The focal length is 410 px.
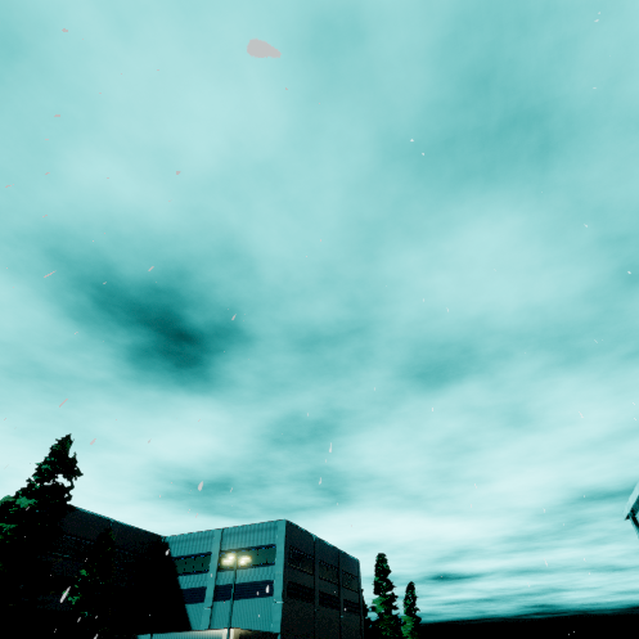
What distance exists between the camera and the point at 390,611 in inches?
2833

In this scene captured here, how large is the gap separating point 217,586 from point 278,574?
283 inches

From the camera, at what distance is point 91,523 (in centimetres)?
4128

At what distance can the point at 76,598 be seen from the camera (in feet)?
83.5

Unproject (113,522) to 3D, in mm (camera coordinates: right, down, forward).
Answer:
(-21320, 21322, 43274)

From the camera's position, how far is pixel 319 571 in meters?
48.9

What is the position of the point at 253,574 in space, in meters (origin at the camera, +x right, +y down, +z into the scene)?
(-6.65, 26.44, 42.13)

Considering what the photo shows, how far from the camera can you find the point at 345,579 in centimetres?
5528

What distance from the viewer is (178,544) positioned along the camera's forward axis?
47765 mm

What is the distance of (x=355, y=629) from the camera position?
176ft

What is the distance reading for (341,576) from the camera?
2106 inches

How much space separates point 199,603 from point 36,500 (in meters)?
26.8

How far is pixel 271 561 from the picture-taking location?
139ft

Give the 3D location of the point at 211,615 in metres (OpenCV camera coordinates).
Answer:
(-10.80, 30.03, 41.26)
